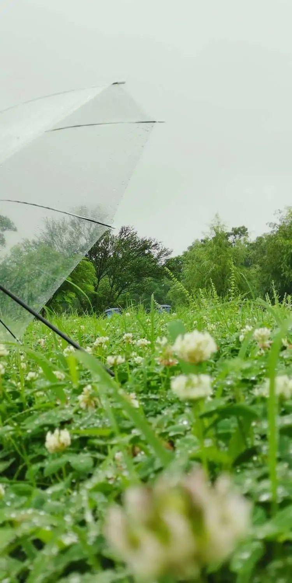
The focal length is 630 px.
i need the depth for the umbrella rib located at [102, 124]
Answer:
The distance between the lens and the umbrella rib located at [102, 124] is 170.1 centimetres.
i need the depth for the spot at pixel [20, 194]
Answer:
The distance between the lens and the spot at pixel [20, 194] is 162.0 centimetres.
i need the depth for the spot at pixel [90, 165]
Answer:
The distance between the lens and the spot at pixel [90, 165] is 167.6 centimetres.
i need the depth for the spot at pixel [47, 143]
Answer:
The distance between the lens and the spot at pixel [47, 143] is 164.4 centimetres.
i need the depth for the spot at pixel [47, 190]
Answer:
The distance between the lens and the spot at pixel [47, 190] is 165.6 centimetres.
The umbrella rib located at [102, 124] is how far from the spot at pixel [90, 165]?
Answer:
The distance of the spot at pixel [90, 165] from the umbrella rib located at [102, 124] is about 12.3 centimetres.
